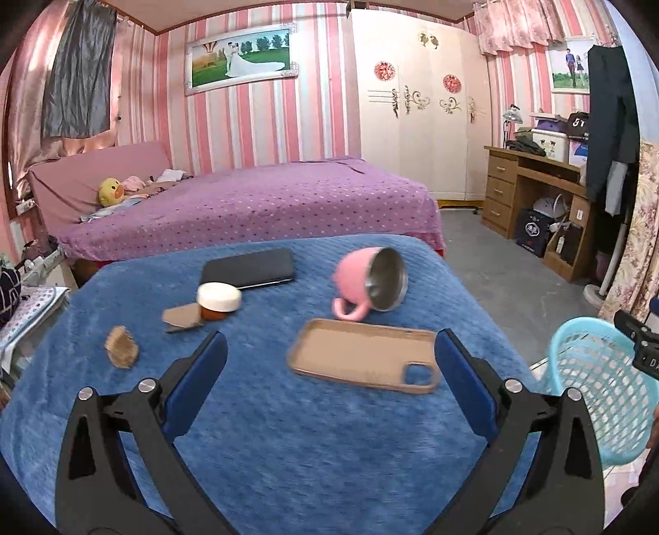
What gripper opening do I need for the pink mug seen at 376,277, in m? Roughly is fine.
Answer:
about 0.09 metres
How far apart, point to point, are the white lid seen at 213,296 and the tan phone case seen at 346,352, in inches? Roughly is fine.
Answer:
about 7 inches
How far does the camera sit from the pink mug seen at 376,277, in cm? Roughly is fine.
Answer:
about 34 centimetres
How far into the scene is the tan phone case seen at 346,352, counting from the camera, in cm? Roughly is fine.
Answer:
about 25 centimetres
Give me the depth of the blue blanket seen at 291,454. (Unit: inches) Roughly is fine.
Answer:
about 6 inches
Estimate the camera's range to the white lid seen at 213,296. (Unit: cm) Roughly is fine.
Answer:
about 31 centimetres
